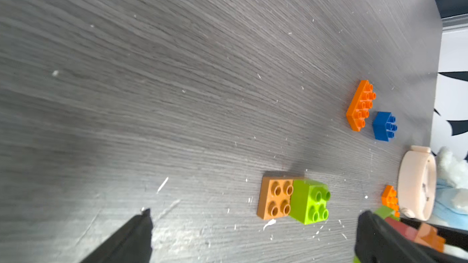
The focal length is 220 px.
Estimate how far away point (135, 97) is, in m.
0.131
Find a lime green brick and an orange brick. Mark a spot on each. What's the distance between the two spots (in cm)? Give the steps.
Lime green brick: pixel (310, 196), depth ≈ 20.0 cm
Orange brick: pixel (361, 104), depth ≈ 29.8 cm
Difference across the image ≈ 12.1 cm
Depth difference = 29.8 - 20.0 = 9.8 cm
Distance = √(difference across the image² + depth difference²) = √(12.1² + 9.8²) = 15.6 cm
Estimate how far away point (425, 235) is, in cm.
15.3
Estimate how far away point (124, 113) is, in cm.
12.7
